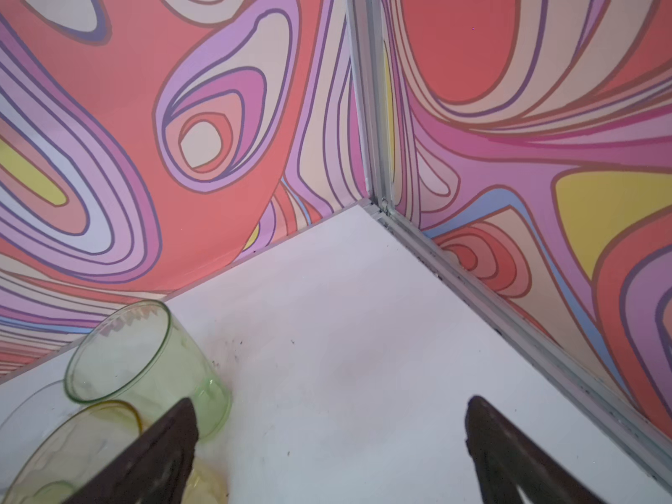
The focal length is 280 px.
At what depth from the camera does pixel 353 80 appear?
444 mm

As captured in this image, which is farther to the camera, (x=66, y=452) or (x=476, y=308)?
(x=476, y=308)

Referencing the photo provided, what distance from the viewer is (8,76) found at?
291mm

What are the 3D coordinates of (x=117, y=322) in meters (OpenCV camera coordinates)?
(-0.193, 0.058, 0.243)

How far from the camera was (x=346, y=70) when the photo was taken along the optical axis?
1.417ft

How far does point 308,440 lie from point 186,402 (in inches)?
9.22

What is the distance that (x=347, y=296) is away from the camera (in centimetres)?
39.0

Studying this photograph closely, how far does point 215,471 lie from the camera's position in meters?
0.27

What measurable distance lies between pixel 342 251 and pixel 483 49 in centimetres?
28.4

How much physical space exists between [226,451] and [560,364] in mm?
351

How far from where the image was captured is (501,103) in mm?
269

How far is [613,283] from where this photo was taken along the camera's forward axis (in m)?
0.24

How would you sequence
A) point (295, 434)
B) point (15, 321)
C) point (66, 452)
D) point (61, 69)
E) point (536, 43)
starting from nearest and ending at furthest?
point (66, 452), point (536, 43), point (295, 434), point (61, 69), point (15, 321)

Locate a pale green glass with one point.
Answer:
(144, 362)

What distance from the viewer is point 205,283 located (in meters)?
0.46

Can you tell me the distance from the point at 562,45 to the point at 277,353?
0.38m

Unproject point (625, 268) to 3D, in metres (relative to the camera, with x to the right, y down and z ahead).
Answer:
(0.227, 0.012, 0.228)

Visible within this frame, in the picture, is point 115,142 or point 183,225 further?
point 183,225
